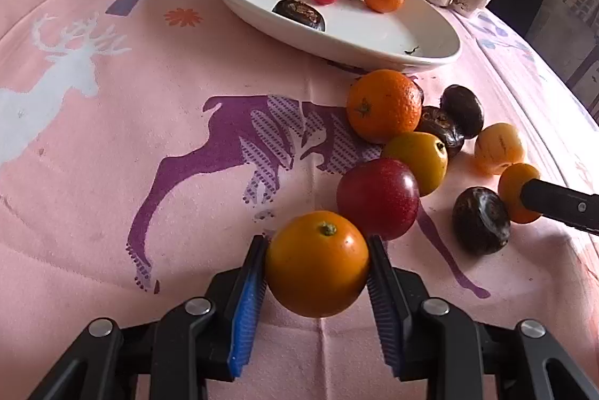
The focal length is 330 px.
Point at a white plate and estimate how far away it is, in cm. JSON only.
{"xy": [345, 43], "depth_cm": 19.9}
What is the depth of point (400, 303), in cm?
8.1
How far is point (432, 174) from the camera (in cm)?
16.4
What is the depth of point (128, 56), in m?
0.188
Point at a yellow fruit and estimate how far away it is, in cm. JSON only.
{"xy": [422, 151], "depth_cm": 16.4}
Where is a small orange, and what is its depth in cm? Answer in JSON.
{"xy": [383, 102], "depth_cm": 17.7}
